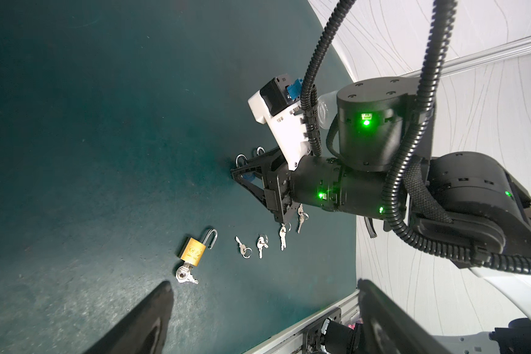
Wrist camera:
Input: Do the gripper's fingertips sit within 300 mm of the key seen at (185, 274), measured in a straight line? (yes/no)
Output: yes
Input: Is it true that advancing the gripper 300 mm would make its fingertips overshoot the brass padlock seen at (193, 251)? (yes/no)
Output: yes
Input: If the gripper wants to line up with the brass padlock seen at (193, 251), which way should it move laterally?
Output: left
